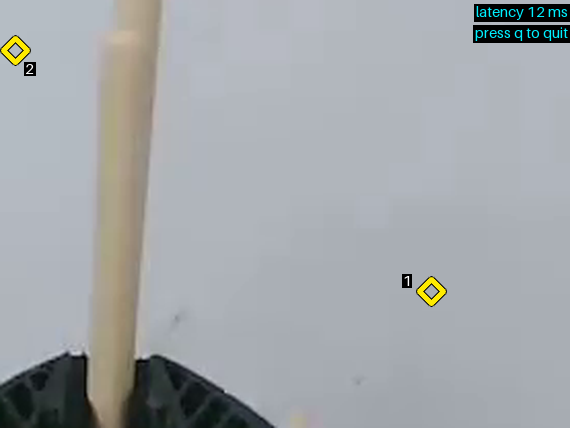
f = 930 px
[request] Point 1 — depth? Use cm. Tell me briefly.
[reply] 43.3 cm.
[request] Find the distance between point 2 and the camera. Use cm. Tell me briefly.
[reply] About 37.4 cm from the camera.
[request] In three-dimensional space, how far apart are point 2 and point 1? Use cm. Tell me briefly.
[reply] ~21.3 cm
